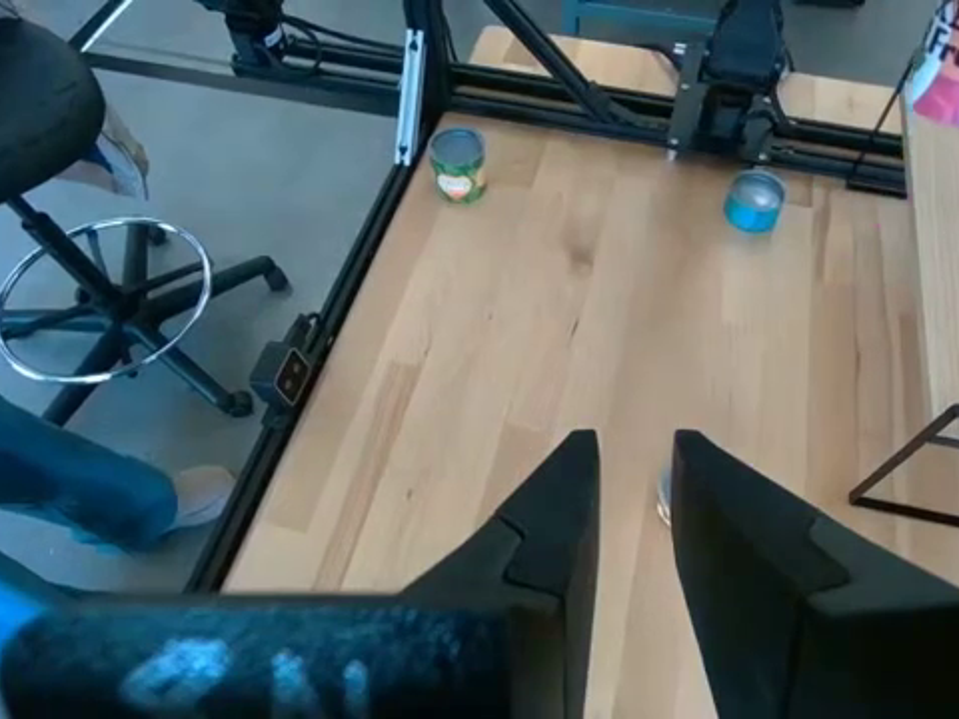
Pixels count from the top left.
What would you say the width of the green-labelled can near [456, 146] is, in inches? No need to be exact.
2 in

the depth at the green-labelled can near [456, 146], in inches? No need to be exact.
28 in

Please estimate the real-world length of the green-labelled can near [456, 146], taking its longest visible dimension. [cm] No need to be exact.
8 cm

